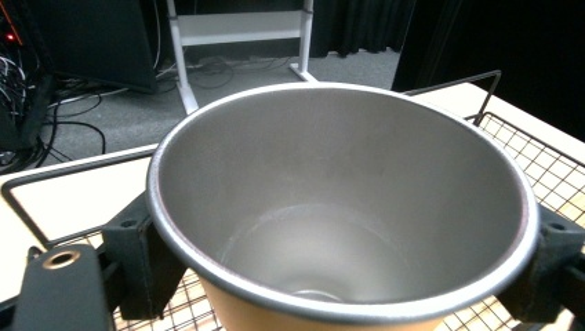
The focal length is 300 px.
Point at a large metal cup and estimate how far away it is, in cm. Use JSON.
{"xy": [344, 206], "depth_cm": 11.9}
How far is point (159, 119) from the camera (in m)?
1.444
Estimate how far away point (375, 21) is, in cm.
221.1
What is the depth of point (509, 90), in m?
1.141
